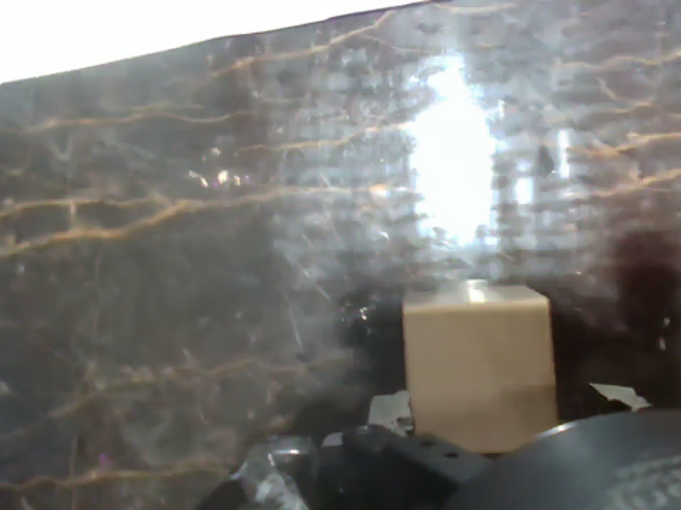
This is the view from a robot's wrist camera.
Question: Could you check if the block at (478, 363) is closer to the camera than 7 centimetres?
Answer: Nope.

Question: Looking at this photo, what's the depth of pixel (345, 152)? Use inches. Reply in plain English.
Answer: Pixel (345, 152) is at a depth of 9.9 inches.

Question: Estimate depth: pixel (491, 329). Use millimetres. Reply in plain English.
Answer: The z-distance from the camera to pixel (491, 329) is 179 millimetres.

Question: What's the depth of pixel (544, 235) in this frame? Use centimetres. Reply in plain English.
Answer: Pixel (544, 235) sits 24.3 centimetres from the camera.

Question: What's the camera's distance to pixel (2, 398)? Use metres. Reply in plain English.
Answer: From where the picture was taken, pixel (2, 398) is about 0.269 metres away.

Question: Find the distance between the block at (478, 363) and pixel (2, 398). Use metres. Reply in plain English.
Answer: The straight-line distance between the block at (478, 363) and pixel (2, 398) is 0.199 metres.

